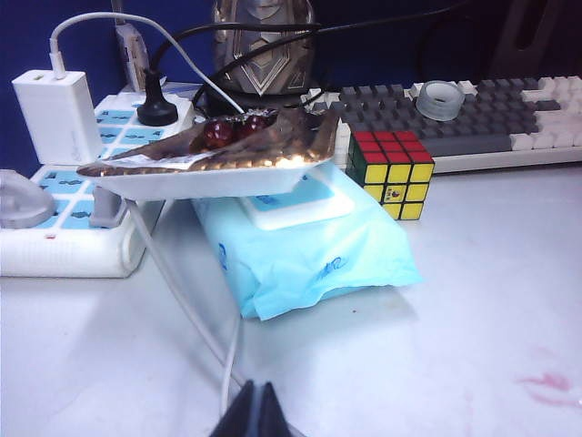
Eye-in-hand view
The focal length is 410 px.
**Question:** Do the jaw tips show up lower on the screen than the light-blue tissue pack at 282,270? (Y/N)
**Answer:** Y

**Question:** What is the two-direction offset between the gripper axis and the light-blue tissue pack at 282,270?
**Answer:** left 0.2 cm and down 6.5 cm

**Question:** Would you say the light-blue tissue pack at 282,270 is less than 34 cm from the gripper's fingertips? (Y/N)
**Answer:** Y

